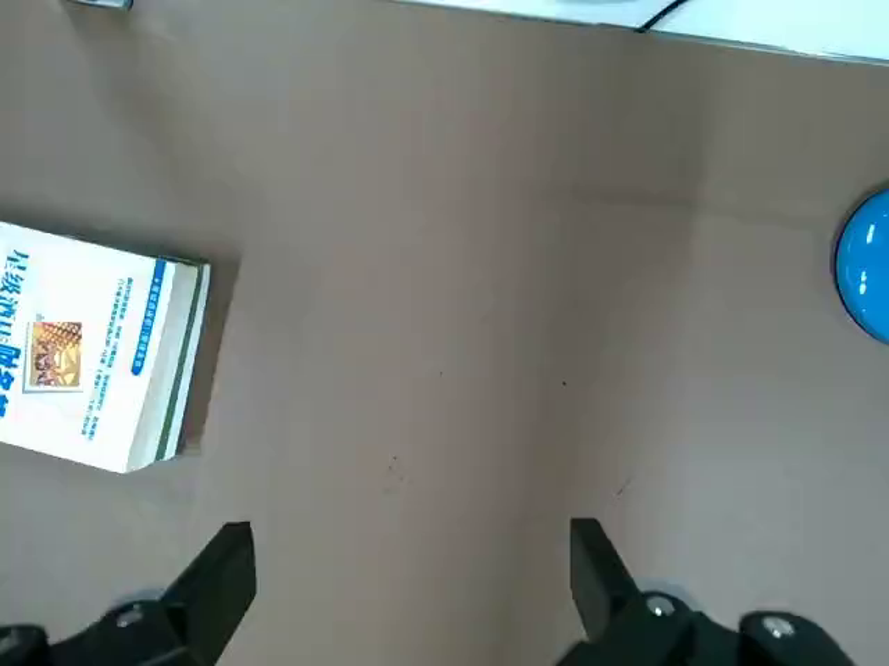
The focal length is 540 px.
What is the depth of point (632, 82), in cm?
44.5
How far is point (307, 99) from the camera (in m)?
0.46
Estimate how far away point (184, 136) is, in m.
0.46
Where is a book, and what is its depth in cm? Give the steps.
Location: (100, 322)
Edge pixels: (64, 458), (106, 247)
Apparent span = sqrt((106 - 64)^2 + (458 - 247)^2) = 215 px
Actual span ≈ 16.7 cm
Distance = focal length * actual span / apparent span = 540 * 16.7 / 215 = 41.9 cm
